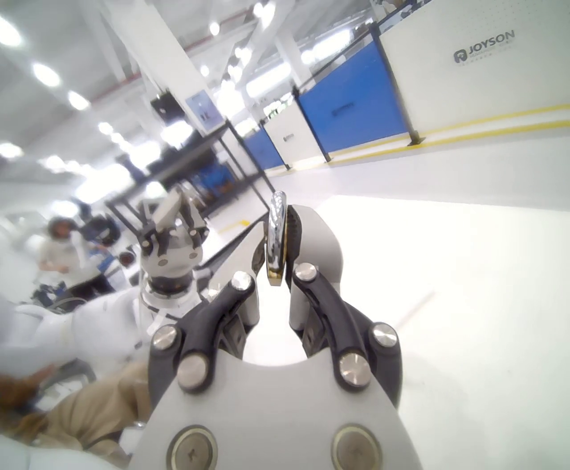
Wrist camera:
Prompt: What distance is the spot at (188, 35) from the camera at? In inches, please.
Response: ~143.2 in

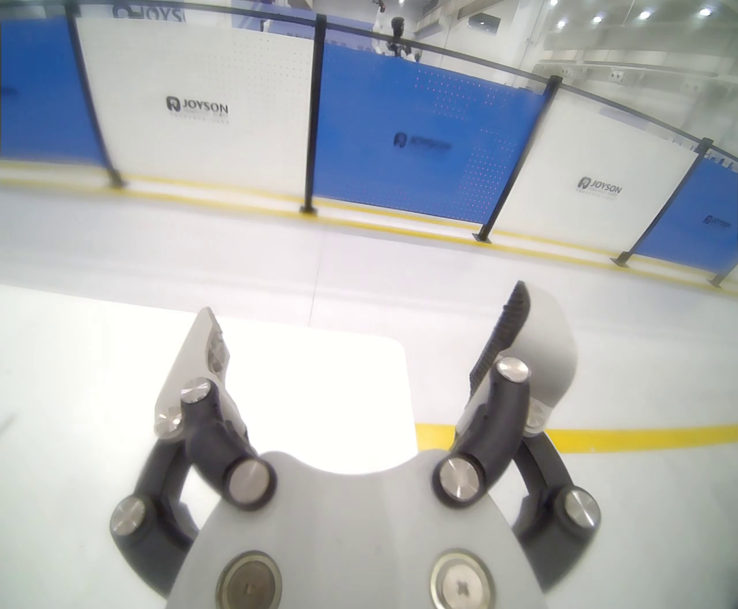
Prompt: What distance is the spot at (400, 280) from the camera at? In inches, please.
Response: ~64.6 in

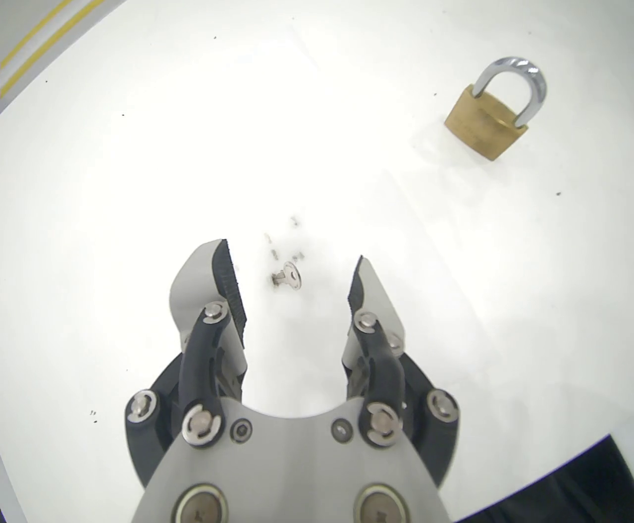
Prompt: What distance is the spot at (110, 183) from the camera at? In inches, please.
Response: ~8.4 in

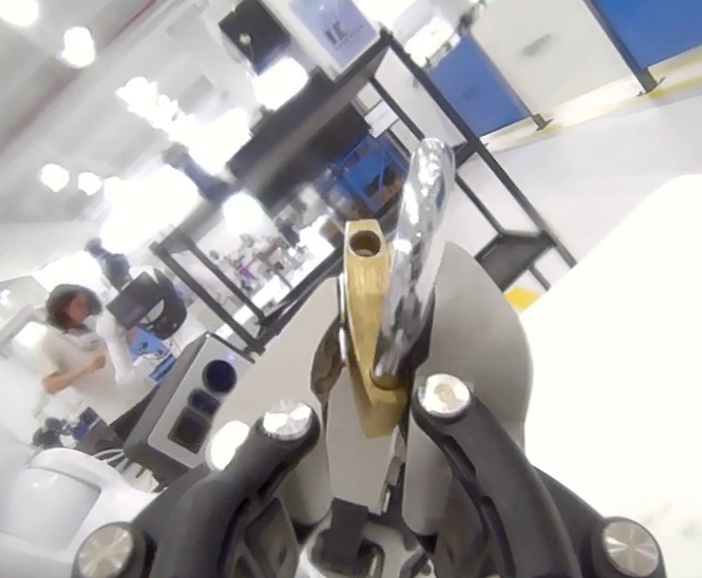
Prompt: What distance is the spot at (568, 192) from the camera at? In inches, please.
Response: ~107.1 in

